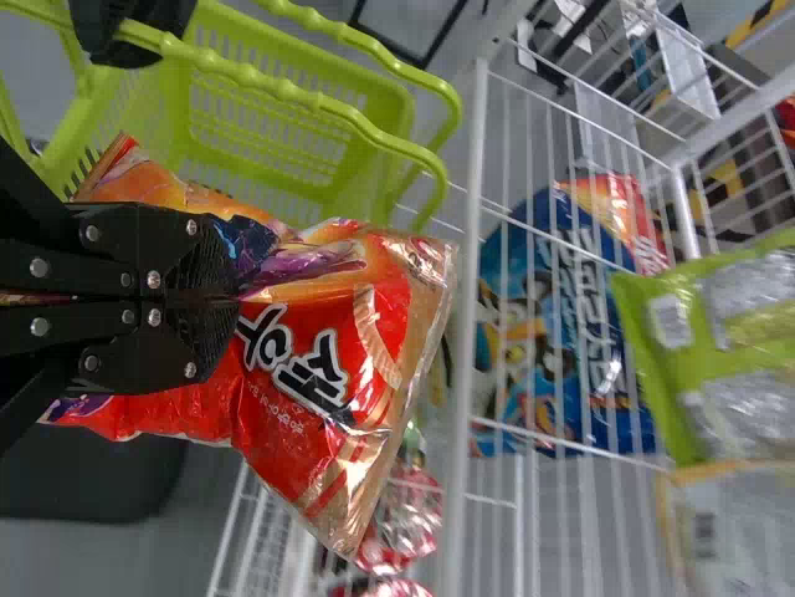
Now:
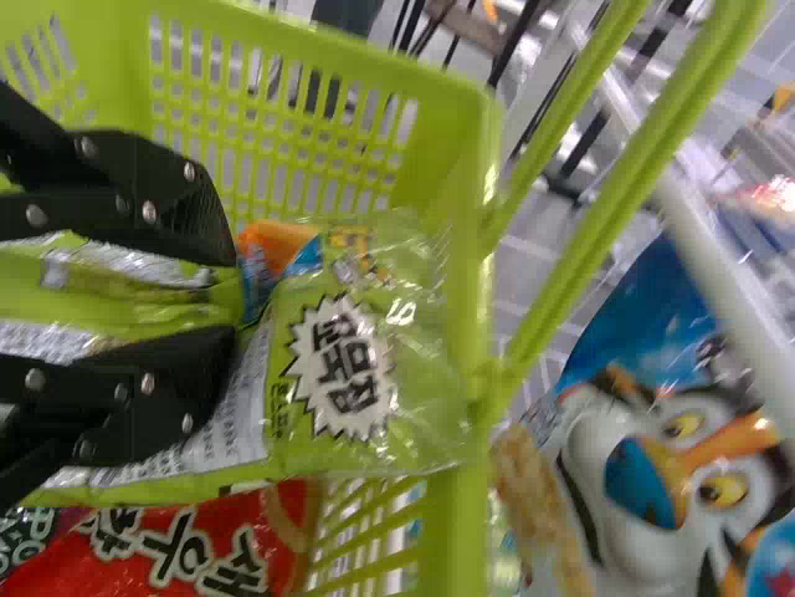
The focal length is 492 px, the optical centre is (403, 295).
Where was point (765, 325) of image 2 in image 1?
[468, 293]
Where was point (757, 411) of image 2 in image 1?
[539, 315]
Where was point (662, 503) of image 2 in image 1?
[485, 357]
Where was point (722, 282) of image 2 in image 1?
[465, 272]
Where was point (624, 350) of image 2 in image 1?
[489, 269]
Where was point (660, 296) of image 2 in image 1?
[513, 240]
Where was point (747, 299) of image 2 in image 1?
[468, 281]
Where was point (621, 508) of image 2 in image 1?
hidden
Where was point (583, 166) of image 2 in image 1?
[577, 46]
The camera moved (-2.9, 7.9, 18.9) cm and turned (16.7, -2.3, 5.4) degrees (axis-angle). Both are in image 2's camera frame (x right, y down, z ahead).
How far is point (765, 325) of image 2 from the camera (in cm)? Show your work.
Same point in image 1: (468, 293)
Lens distortion: small
Corrected for the turn = (468, 293) rotated by (-16.7, 2.3, -5.4) degrees = (498, 433)
Disparity in x = 498 − 765 = -267 px
Pixels from centre = 498 − 403 = 95 px
Depth = (focal length × move right − pixels from centre × move ahead) / disparity = (492 × (-2.9) − 95 × 18.9) / (-267) = (-1426.8 − 1795.5) / (-267) = -3222.3 / (-267) = 12.1 cm
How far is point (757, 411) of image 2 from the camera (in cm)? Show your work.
Same point in image 1: (539, 315)
Lens distortion: small
Corrected for the turn = (539, 315) rotated by (-16.7, 2.3, -5.4) degrees = (577, 450)
Disparity in x = 577 − 757 = -180 px
Pixels from centre = 577 − 403 = 174 px
Depth = (focal length × move right − pixels from centre × move ahead) / disparity = (492 × (-2.9) − 174 × 18.9) / (-180) = (-1426.8 − 3288.6) / (-180) = -4715.4 / (-180) = 26.2 cm
